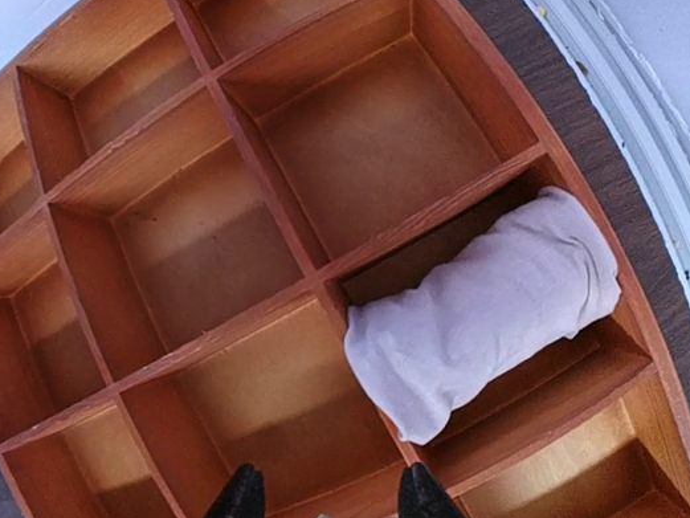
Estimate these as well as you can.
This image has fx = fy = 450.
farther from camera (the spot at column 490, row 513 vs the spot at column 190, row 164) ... the spot at column 190, row 164
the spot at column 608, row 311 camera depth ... 13.3 cm
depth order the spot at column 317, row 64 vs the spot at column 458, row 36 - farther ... the spot at column 317, row 64
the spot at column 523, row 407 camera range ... 15.9 cm
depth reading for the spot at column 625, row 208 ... 17.4 cm
